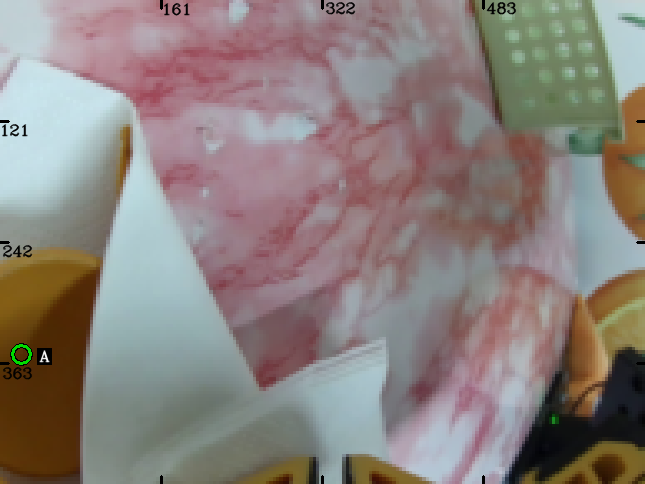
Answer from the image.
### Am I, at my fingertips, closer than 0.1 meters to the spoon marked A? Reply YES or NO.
YES.

